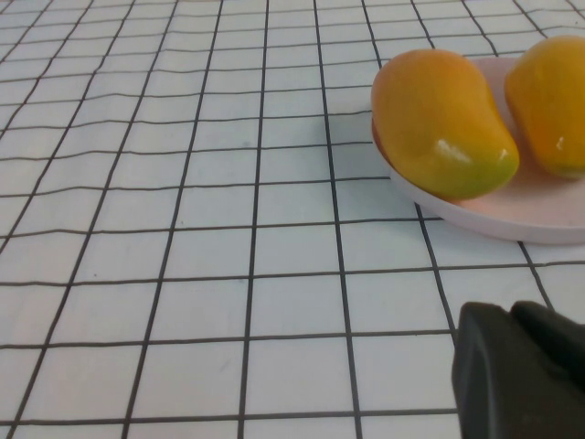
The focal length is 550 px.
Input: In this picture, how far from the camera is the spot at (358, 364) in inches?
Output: About 10.0 inches.
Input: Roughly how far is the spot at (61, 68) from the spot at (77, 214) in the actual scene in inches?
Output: About 8.8 inches.
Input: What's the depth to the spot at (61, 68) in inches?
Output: About 20.1 inches.
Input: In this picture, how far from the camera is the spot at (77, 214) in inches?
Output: About 13.8 inches.
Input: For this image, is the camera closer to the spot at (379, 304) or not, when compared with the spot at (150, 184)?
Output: Yep.
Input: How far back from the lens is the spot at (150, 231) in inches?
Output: About 13.1 inches.
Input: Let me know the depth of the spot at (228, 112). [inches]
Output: About 16.8 inches.
